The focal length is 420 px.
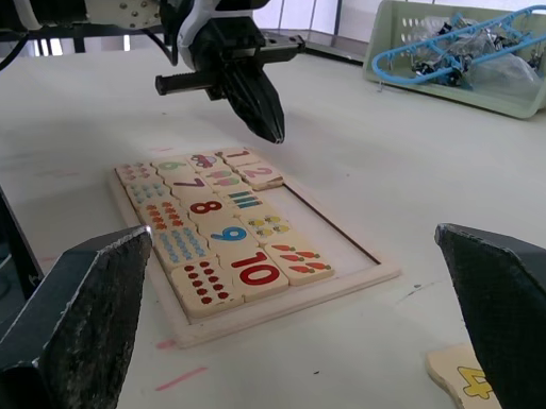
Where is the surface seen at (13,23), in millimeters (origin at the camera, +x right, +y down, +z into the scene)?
(-210, -147, 326)

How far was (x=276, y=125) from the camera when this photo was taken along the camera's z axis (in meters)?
0.303

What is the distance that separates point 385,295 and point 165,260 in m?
0.118

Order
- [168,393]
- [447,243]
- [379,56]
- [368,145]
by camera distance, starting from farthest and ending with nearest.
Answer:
[379,56]
[368,145]
[168,393]
[447,243]

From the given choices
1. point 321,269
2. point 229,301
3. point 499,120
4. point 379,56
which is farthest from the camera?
point 379,56

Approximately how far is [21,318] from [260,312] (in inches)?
5.74

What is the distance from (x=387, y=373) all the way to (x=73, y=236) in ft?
0.625

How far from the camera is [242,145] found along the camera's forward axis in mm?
390

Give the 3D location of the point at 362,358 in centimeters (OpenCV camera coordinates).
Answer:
(3.9, 6.7, 18.0)

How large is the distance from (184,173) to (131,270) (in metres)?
0.239

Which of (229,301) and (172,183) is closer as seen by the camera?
(229,301)

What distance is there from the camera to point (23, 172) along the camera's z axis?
318 millimetres

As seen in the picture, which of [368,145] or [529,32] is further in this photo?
[529,32]

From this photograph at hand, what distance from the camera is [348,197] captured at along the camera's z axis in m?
0.309

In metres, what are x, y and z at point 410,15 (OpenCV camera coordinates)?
(0.215, -0.297, 0.662)

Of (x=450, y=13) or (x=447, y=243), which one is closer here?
(x=447, y=243)

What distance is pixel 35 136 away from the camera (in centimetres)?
38.3

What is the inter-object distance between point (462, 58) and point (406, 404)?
1.884ft

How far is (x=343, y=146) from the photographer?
0.400 m

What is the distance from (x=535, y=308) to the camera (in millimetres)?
69

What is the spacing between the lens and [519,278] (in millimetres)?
73

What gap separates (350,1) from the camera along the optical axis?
1027 mm

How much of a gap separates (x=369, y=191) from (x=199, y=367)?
0.198m
